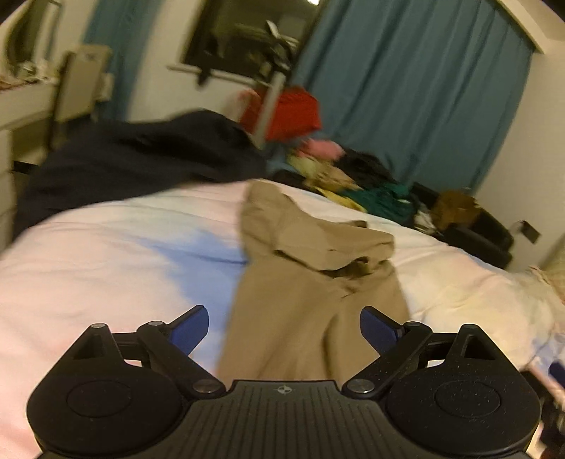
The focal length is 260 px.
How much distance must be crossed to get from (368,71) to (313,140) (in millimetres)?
571

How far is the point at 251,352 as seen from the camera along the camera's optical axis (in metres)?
0.224

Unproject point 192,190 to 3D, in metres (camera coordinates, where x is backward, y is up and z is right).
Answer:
(-0.404, 0.086, -0.155)

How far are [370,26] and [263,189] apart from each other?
1.434 meters

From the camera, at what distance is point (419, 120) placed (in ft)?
4.567

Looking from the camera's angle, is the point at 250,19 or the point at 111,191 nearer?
the point at 111,191

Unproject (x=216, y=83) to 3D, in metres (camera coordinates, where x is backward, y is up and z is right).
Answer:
(-1.331, 0.959, -0.428)

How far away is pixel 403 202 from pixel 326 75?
31.85 inches

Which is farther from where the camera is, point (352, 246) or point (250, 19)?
point (250, 19)

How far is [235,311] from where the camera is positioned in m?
0.250

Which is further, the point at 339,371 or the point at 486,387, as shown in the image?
the point at 339,371

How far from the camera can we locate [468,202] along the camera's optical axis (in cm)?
141.6

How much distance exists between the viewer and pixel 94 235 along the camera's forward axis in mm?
253

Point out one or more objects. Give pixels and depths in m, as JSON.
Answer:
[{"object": "rumpled tan trousers", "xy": [311, 282], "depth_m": 0.302}, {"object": "bed", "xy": [106, 247], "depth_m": 0.251}]

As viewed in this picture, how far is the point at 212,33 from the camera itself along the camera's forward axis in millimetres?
1259

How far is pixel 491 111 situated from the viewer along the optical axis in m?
1.314

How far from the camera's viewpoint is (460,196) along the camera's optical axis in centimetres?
143.5

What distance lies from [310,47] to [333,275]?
4.482 feet
